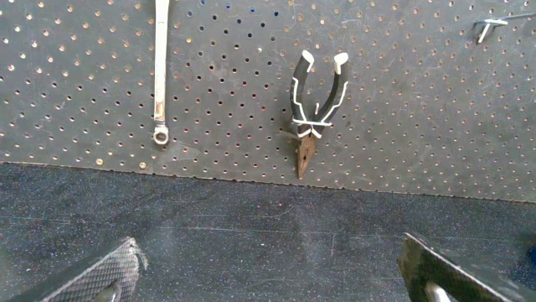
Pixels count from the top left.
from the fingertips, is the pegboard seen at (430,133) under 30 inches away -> yes
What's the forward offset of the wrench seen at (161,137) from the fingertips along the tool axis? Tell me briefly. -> Something like 9.4 inches.
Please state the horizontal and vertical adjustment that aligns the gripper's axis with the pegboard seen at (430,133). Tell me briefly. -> It's 8.6 inches to the right and 2.5 inches down.
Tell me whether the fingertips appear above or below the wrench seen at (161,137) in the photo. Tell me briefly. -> The fingertips appear below the wrench seen at (161,137) in the photo.
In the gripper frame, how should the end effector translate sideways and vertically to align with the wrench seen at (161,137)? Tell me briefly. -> Move 5.3 inches to the left and 2.4 inches down.
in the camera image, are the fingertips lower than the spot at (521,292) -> No.
